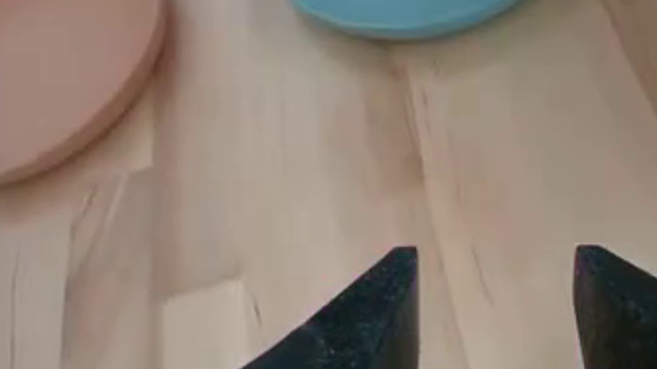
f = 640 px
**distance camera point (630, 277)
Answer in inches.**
The camera is 3.4 inches from point (630, 277).

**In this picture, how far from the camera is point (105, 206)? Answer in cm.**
Around 35.0 centimetres.

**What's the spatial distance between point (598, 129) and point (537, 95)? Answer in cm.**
Close to 3.4 centimetres.

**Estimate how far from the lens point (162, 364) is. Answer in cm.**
Depth: 29.6 centimetres.

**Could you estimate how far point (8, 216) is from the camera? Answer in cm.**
About 37.0 centimetres from the camera.

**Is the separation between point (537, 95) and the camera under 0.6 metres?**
yes

